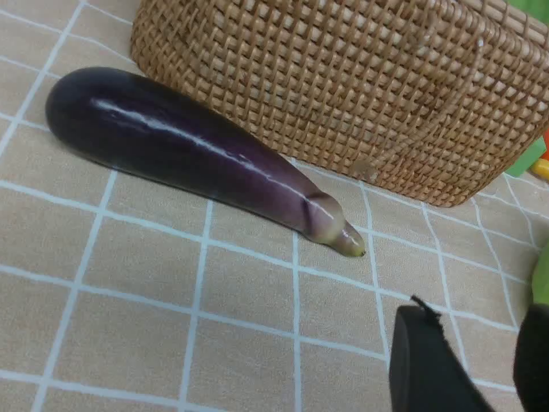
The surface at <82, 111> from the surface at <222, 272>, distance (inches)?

The distance is about 3.6 inches.

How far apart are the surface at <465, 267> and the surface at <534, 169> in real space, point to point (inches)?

6.8 inches

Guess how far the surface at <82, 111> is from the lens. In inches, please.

The camera is 8.8 inches from the surface at <82, 111>.

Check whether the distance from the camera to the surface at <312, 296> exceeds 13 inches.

no

